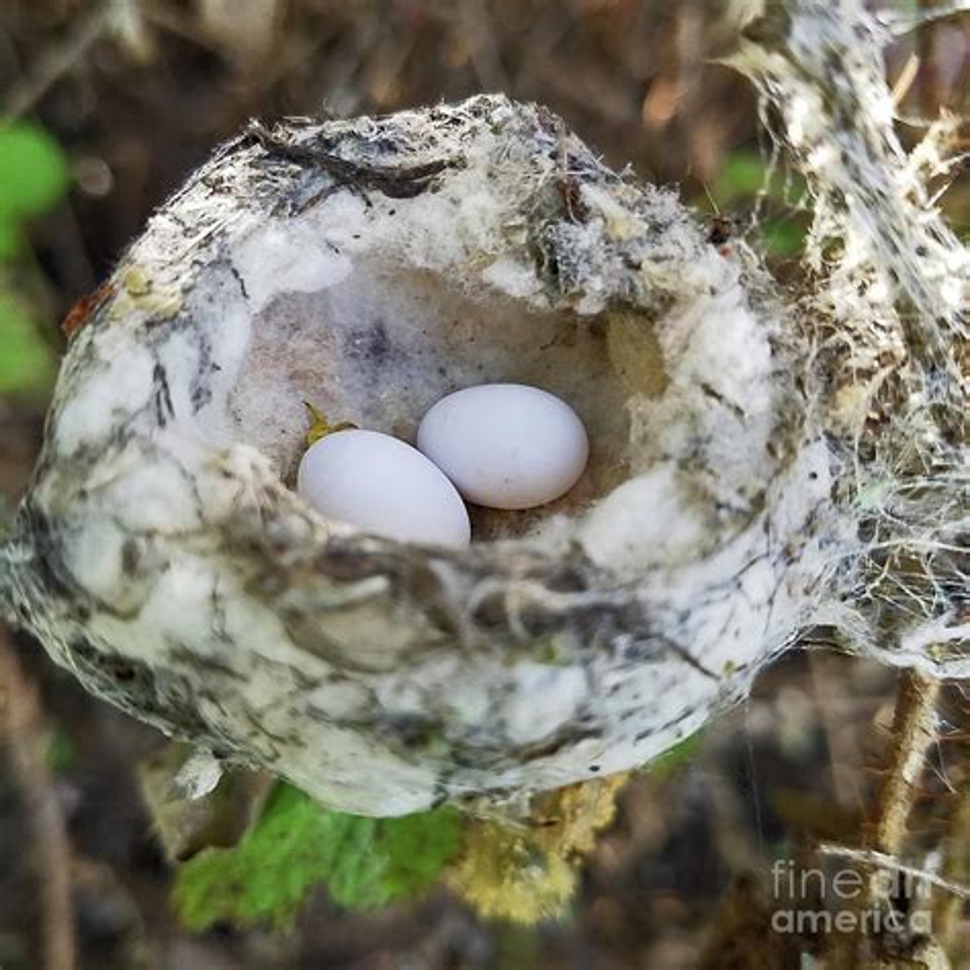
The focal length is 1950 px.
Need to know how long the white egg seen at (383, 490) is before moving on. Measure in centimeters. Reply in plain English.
Roughly 1.2 cm.

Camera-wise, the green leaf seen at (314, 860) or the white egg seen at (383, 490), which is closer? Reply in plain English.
The nearer one is the white egg.

